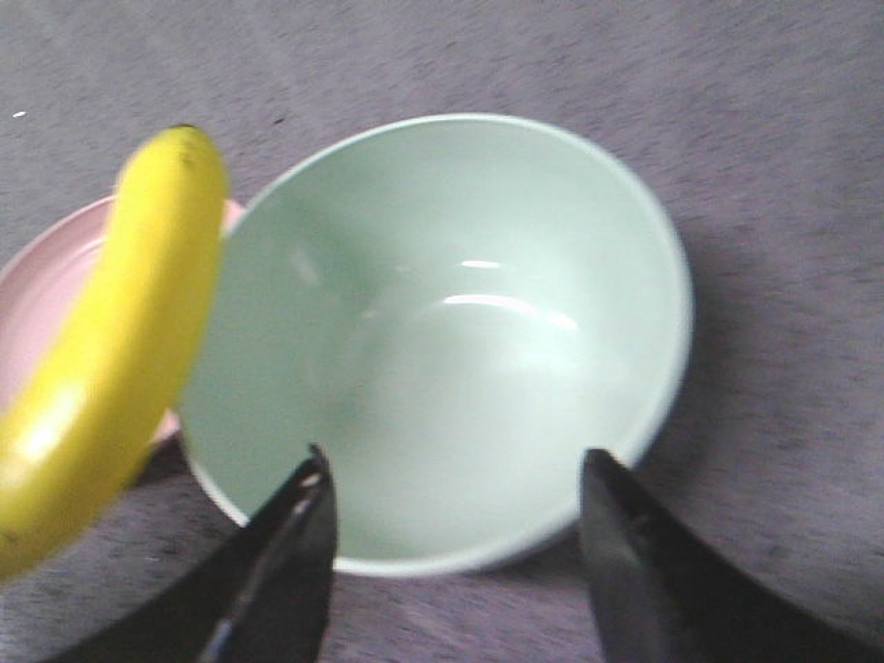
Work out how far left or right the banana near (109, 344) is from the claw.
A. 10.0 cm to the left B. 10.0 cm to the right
A
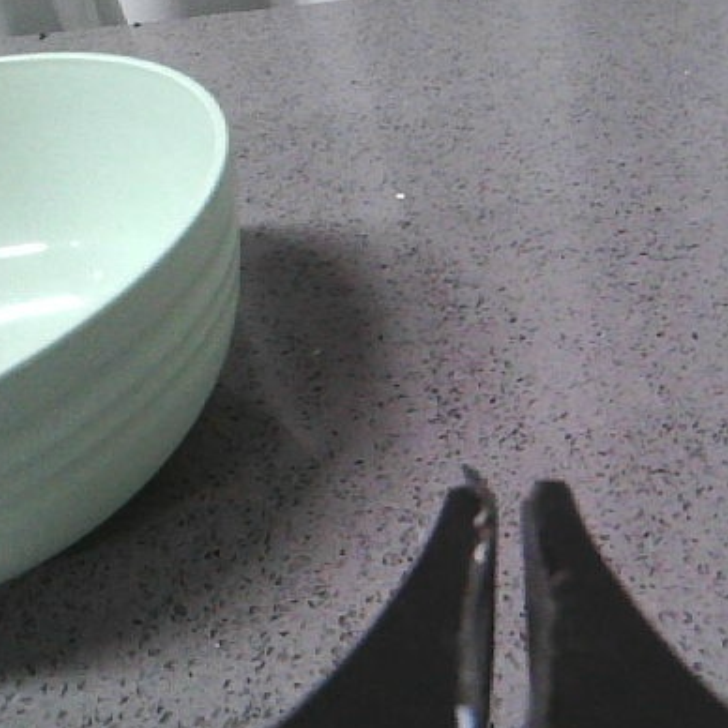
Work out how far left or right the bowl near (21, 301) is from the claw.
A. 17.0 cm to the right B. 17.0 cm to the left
B
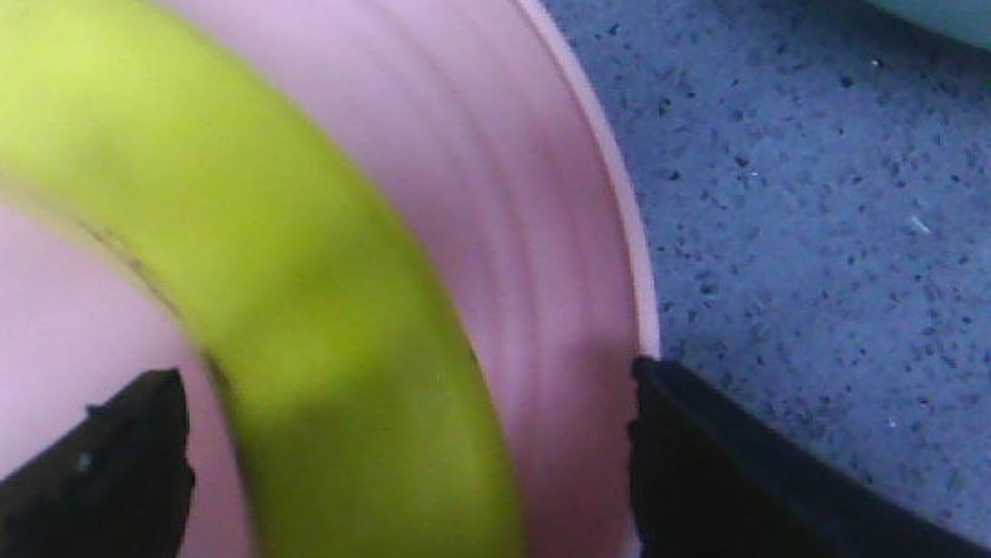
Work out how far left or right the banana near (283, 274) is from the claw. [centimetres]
1.6 cm to the left
